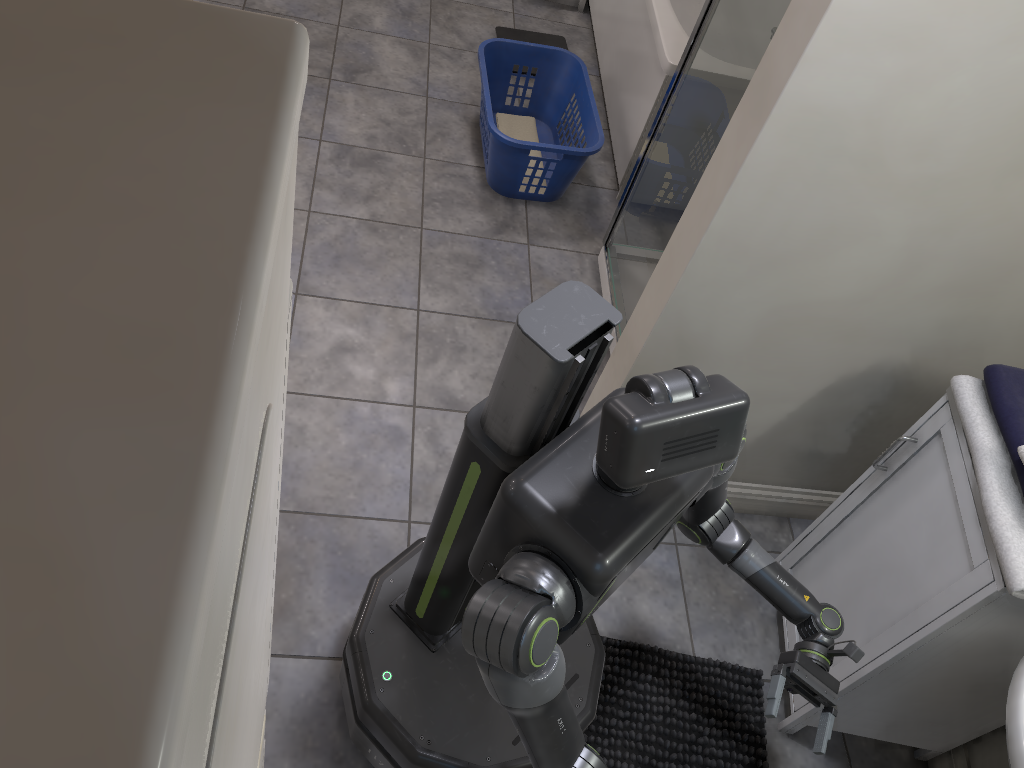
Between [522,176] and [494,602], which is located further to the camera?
[522,176]

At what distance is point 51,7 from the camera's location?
1.083 feet

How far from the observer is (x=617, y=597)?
2184 millimetres

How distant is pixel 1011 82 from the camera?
1388mm

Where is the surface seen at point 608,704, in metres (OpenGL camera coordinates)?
(0.219, -0.728, -2.009)

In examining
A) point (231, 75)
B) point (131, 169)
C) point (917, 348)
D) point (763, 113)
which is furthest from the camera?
point (917, 348)

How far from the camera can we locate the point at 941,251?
167.9 cm

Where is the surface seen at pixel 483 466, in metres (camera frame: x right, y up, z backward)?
(-0.041, -0.119, -1.271)

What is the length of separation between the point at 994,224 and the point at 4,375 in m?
1.753

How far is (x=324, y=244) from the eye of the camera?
2.675 m

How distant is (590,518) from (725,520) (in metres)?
0.602

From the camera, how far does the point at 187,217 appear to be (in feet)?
0.927

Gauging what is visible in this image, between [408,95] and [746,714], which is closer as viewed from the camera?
[746,714]

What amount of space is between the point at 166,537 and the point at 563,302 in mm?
930

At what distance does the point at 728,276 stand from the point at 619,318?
659mm

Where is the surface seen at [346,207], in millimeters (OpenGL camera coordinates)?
(-523, 557, -2794)

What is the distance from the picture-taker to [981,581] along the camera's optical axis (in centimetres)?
150.9

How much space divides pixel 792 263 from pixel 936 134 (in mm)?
336

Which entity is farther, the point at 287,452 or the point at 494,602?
the point at 287,452

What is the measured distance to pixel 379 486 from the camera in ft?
7.272

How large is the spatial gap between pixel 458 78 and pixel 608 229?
3.246ft

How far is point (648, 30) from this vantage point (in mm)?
2968

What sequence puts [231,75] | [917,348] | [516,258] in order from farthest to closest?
[516,258] > [917,348] > [231,75]
